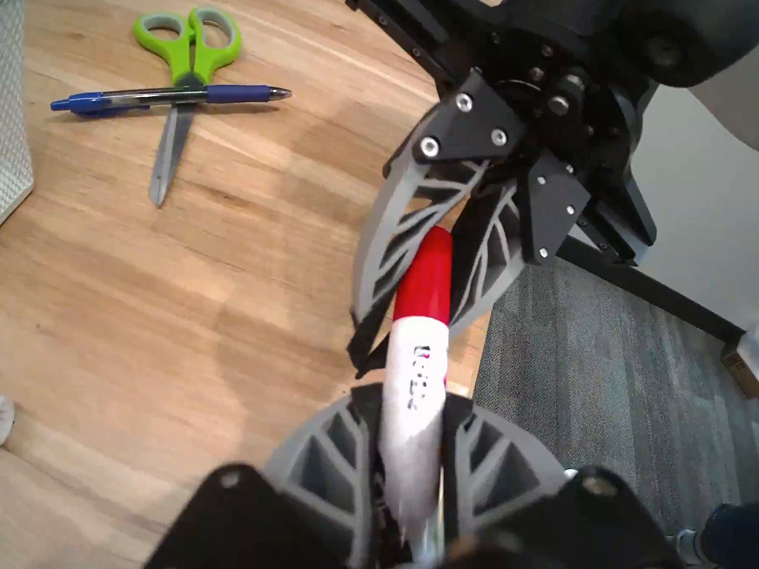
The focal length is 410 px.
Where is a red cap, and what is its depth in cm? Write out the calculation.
Pixel: (424, 289)
Edges: (405, 272), (451, 276)
Size in pixels = sqrt((451 - 405)**2 + (276 - 272)**2) = 46 px
Real size ~ 1.4 cm
Distance = focal length * real size / size in pixels = 410 * 1.4 / 46 = 12.5 cm
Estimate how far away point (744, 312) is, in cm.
156.9
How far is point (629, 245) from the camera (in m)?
0.159
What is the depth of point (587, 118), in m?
0.127
